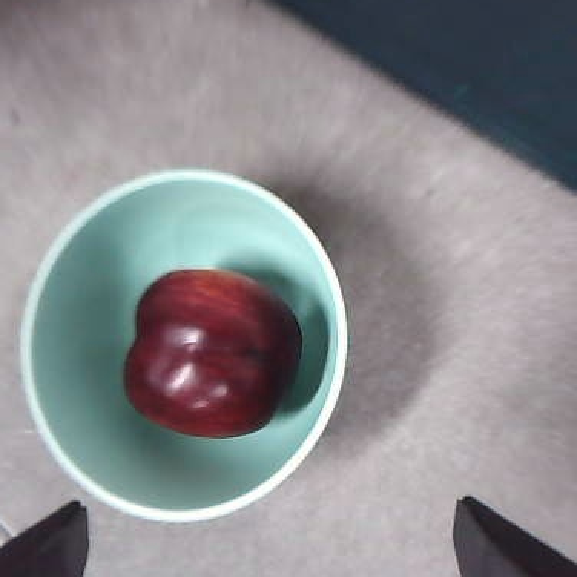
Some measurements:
What is the fingertip distance to the plum (millimetres)? Use a full sentence.
Measured from the fingertips, the plum is 117 mm away.
How far do the fingertips need to slide left or right to match up with the bowl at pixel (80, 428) (millimetres)? Use a full sentence.
The lateral shift required before the jaws line up with the bowl is 74 mm to the left.
Forward distance along the gripper's axis, fingertips to the bowl (millimetres)? Use a full sentence.
In the pointing direction, the distance still to close between the jaws and the bowl is 134 mm.
